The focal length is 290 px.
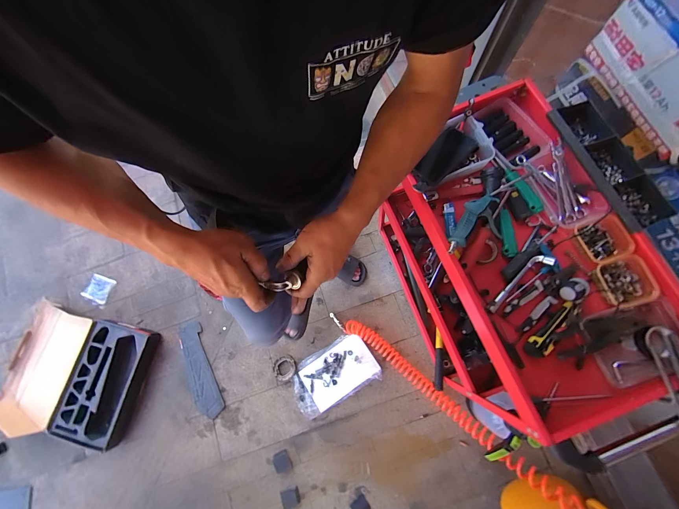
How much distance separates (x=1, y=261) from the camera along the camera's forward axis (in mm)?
1316

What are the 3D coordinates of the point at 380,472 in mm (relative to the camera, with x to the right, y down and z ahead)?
(153, 811, 1060)

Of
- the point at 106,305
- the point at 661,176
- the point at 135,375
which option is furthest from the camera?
the point at 106,305

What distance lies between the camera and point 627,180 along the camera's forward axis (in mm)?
600

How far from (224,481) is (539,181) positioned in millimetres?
1405

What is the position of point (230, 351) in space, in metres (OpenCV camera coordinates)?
(-0.457, 0.407, 1.198)

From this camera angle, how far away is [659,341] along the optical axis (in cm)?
52.2

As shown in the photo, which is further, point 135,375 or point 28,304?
point 28,304

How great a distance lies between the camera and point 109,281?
128.5 cm

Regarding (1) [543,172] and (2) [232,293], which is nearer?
(2) [232,293]

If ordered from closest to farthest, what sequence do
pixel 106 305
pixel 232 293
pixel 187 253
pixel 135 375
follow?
pixel 187 253
pixel 232 293
pixel 135 375
pixel 106 305

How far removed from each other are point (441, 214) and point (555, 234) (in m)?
0.239

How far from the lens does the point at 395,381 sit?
115.2 cm

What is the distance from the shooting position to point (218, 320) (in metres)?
1.230

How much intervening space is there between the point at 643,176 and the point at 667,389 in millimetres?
406

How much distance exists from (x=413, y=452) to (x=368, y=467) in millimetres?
180

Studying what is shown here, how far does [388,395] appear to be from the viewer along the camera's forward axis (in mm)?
1141

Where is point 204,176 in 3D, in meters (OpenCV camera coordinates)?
(-0.145, -0.084, 0.307)

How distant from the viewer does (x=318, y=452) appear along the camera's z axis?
43.00 inches

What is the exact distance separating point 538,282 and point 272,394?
3.350ft

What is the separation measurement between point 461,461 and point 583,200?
997 mm

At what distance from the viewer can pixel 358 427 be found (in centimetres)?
111.1

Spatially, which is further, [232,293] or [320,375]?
[320,375]
